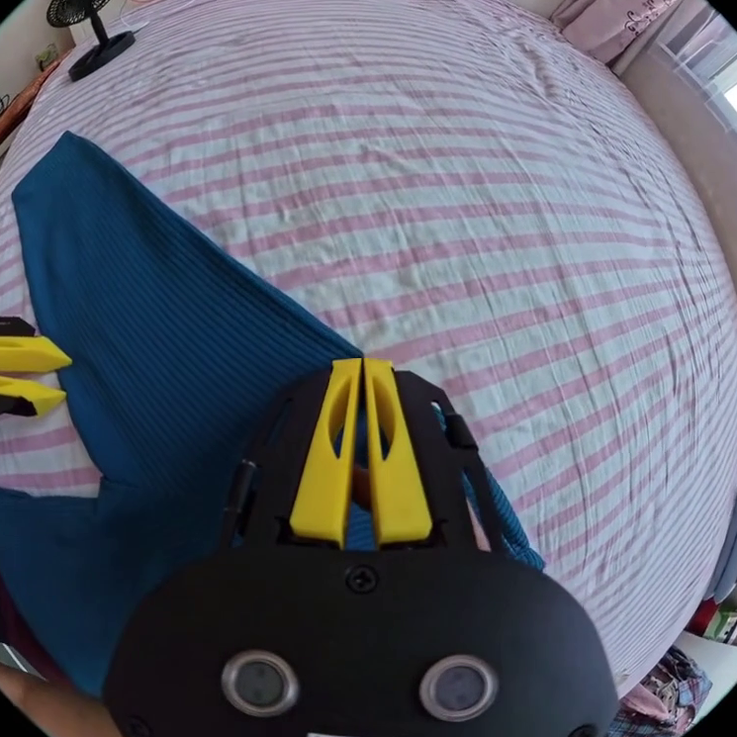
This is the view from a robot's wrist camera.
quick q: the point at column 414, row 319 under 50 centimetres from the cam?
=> Yes.
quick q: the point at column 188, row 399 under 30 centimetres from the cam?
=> Yes.
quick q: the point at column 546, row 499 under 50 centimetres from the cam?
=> Yes.
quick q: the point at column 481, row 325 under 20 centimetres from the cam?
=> No.
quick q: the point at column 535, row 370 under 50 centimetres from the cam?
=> Yes.
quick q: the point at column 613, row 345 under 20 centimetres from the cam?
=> No.
